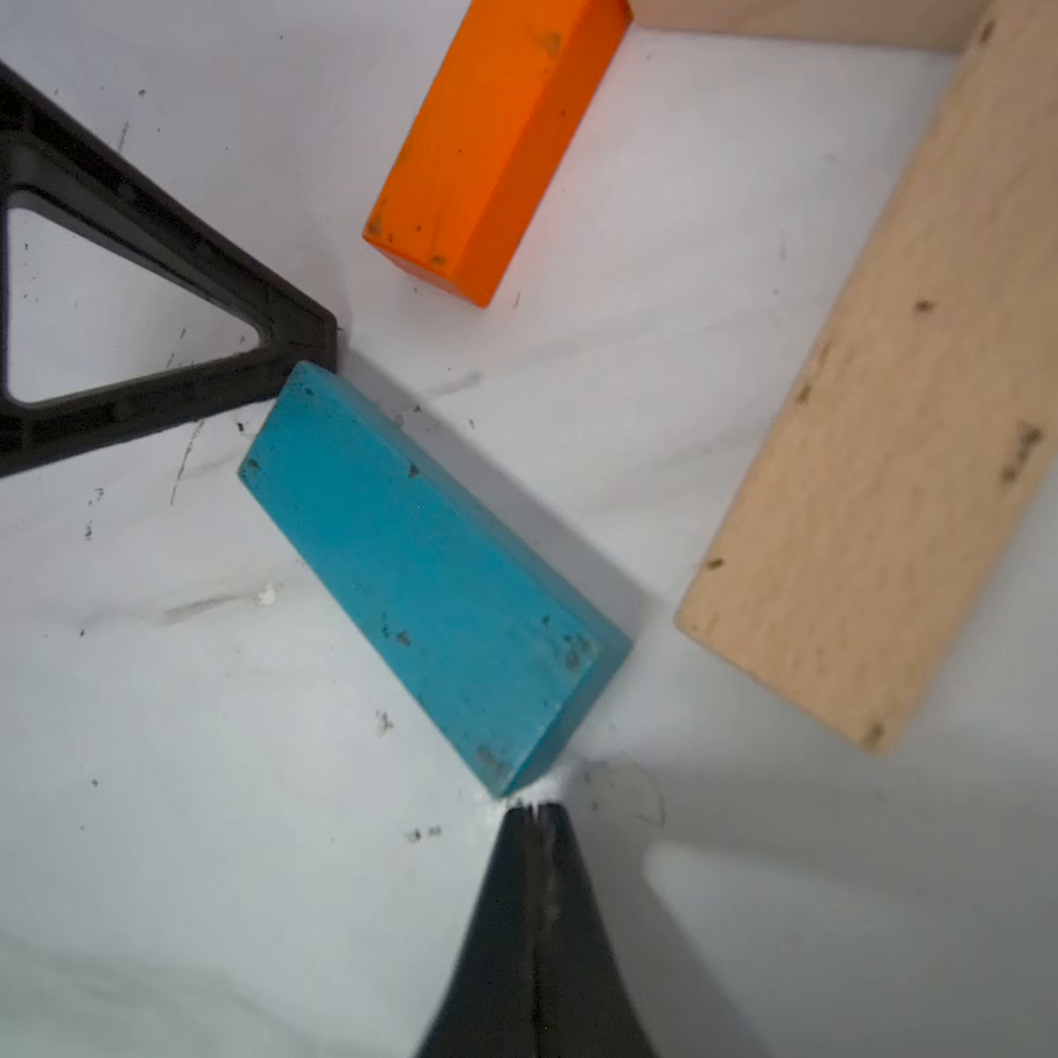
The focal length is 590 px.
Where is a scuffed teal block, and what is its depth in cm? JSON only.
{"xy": [506, 655], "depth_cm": 9.2}
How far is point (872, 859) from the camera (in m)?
0.080
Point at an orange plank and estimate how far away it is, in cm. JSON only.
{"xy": [529, 53], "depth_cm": 11.2}
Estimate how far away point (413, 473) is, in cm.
10.6
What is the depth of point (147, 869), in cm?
14.5
